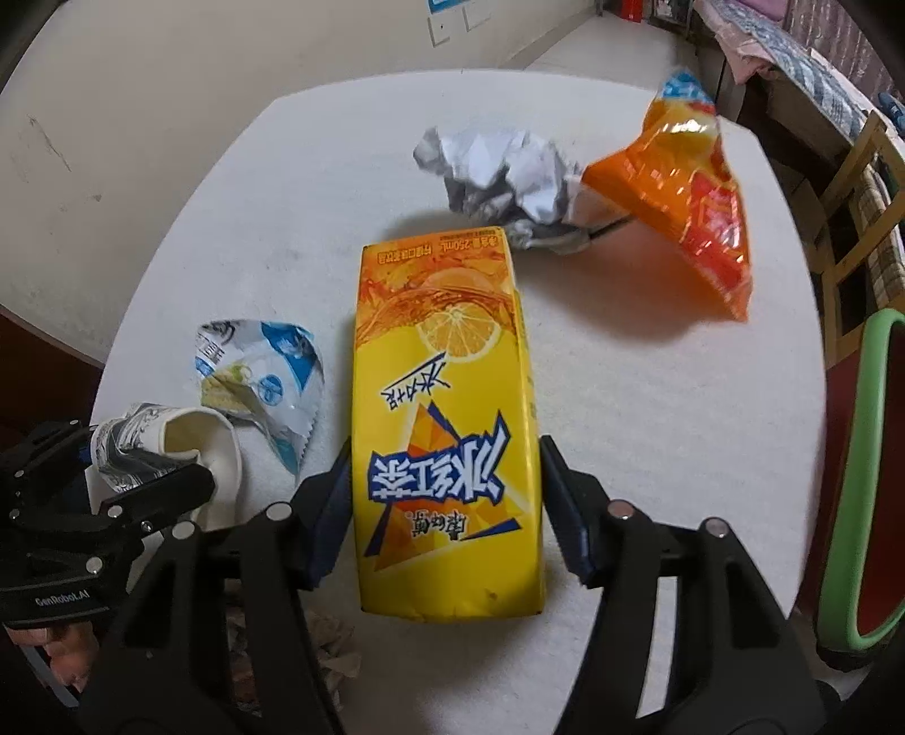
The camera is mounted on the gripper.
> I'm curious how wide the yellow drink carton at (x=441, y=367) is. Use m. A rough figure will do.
0.06 m
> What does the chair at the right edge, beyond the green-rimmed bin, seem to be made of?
Wood
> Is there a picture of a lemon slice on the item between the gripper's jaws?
Yes, there is.
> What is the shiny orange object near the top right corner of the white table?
It is a snack bag or plastic food wrapper.
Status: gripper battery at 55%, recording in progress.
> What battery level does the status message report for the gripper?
The gripper battery is at 55%.
